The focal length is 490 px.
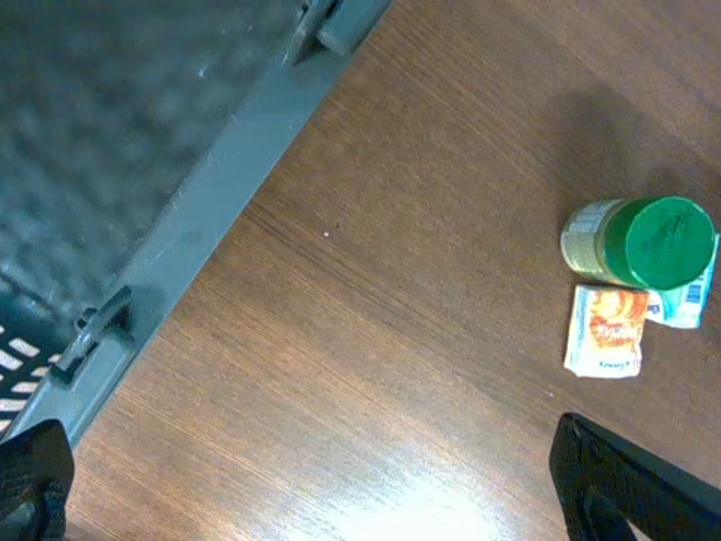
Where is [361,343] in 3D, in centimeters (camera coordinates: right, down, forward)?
(-0.1, 6.2, 42.0)

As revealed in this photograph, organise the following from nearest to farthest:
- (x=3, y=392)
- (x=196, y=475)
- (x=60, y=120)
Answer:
(x=3, y=392) < (x=60, y=120) < (x=196, y=475)

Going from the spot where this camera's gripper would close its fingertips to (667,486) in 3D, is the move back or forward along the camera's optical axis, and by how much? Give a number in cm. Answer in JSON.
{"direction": "back", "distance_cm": 2.1}

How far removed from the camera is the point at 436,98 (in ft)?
1.34

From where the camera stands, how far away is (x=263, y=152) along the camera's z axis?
13.3 cm

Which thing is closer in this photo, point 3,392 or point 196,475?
point 3,392

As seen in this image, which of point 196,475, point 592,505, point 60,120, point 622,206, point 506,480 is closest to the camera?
point 592,505

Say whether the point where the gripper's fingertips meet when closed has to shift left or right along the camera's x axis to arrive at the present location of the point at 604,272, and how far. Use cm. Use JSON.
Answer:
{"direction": "right", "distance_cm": 19.3}

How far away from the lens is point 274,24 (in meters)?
0.35

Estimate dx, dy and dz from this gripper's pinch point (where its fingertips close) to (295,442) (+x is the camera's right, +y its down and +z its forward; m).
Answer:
(-0.048, 0.116, 0.326)

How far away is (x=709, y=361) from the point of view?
1.547 ft

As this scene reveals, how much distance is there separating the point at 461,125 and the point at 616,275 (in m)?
0.17

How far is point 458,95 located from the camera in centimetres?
41.3

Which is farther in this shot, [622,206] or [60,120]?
[622,206]

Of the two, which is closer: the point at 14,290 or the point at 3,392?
the point at 3,392

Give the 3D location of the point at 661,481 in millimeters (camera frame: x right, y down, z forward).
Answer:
(44, 31, 75)

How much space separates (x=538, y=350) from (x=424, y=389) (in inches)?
4.22

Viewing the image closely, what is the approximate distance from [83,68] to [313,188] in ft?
0.63

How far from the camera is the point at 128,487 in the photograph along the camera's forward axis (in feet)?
1.32

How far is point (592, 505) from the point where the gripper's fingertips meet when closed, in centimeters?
5.0

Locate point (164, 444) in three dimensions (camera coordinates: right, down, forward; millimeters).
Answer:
(-168, 149, 403)

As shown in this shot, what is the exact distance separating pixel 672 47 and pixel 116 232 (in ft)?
1.58

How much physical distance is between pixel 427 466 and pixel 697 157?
0.36m

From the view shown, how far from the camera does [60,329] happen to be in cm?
35.1

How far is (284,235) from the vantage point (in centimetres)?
40.1

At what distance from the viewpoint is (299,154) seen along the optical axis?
39.7 cm

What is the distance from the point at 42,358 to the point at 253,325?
0.16 metres
